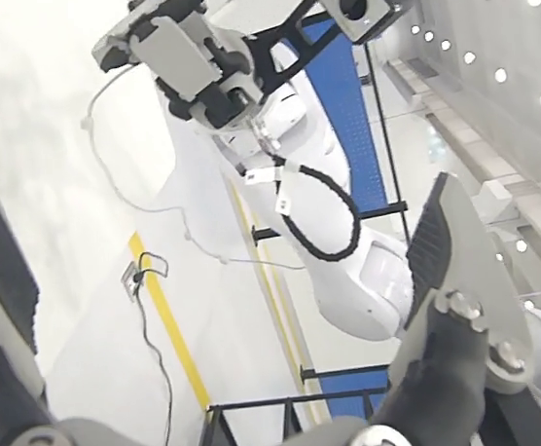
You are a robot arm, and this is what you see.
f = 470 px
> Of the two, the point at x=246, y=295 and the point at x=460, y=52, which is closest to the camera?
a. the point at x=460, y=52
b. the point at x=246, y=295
b.
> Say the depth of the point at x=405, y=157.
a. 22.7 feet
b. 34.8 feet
a.
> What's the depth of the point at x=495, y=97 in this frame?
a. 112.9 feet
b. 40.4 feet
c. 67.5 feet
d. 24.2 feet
d.
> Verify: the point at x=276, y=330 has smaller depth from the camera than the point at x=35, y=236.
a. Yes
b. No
b.
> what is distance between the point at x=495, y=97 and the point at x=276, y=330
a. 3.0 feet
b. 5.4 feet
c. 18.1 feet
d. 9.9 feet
c.
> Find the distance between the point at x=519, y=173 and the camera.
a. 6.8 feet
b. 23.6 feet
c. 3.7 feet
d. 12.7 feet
b.
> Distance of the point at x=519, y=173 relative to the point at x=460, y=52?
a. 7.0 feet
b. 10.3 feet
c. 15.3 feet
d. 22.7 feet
a.
